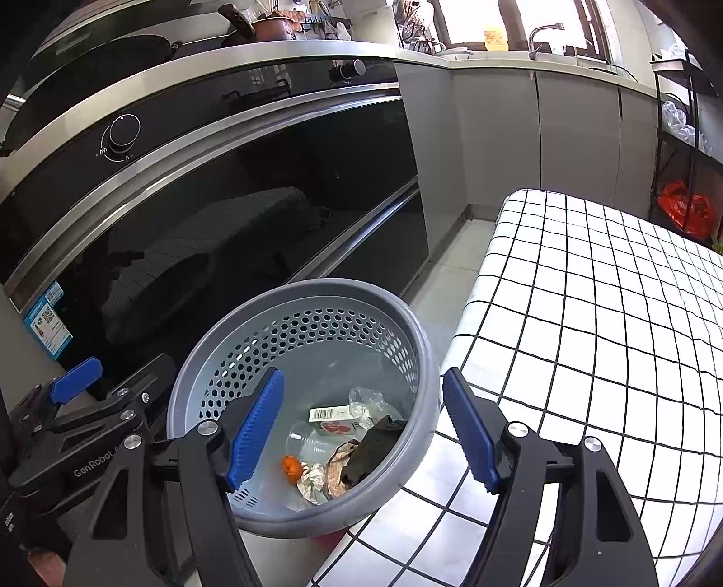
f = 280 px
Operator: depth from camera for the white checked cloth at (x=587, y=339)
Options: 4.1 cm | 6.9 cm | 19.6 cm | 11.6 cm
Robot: 19.6 cm
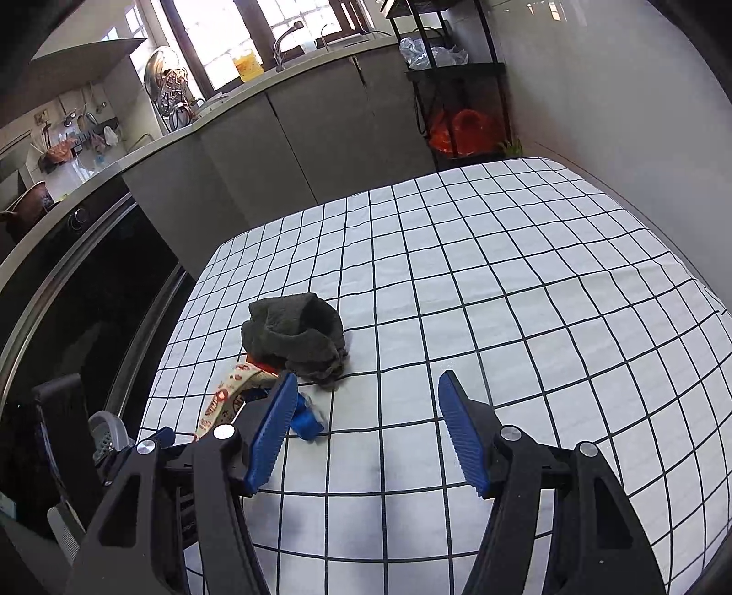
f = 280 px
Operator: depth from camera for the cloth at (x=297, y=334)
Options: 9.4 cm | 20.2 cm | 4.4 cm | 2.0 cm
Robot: 20.2 cm
